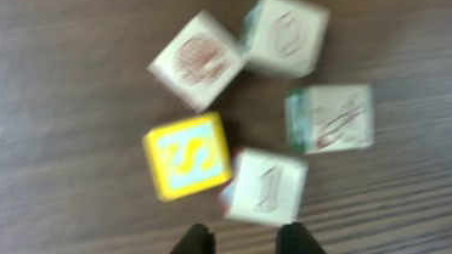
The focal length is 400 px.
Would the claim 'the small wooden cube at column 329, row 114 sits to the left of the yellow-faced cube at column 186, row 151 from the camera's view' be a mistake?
yes
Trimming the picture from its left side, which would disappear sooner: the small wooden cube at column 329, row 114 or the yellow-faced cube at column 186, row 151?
the yellow-faced cube
